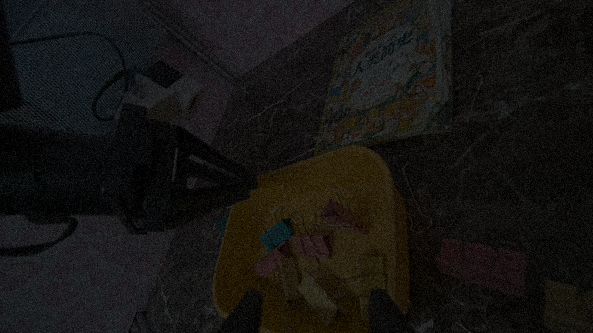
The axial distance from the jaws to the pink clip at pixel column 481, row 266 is 51 millimetres.
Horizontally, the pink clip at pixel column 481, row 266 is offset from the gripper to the right.
